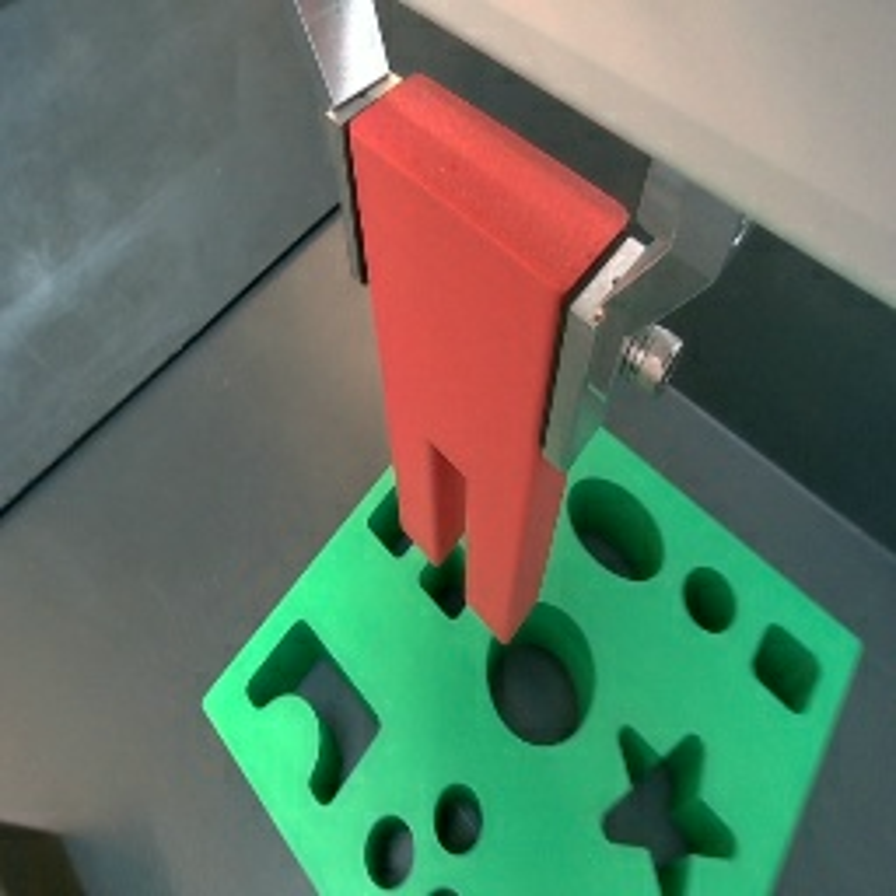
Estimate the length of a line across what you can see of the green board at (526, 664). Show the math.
Actual size: about 29.8 cm
Endpoints: (232, 664), (855, 664)
Size in pixels = 855 - 232 = 623 px
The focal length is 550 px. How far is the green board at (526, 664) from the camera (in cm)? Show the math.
Depth = focal length * actual size / size in pixels = 550 * 29.8 / 623 = 26.3 cm
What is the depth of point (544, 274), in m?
0.10
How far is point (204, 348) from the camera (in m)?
0.43
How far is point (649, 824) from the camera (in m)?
0.27
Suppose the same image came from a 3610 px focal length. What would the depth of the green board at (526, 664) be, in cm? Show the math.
Depth = focal length * actual size / size in pixels = 3610 * 29.8 / 623 = 172.7 cm
